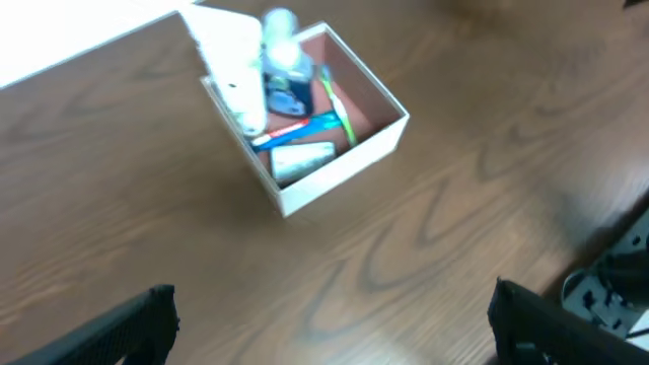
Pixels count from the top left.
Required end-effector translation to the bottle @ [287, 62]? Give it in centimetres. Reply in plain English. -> I can touch the bottle @ [287, 62] with my fingertips by moving 4.8 cm left, 2.8 cm up and 35.2 cm forward.
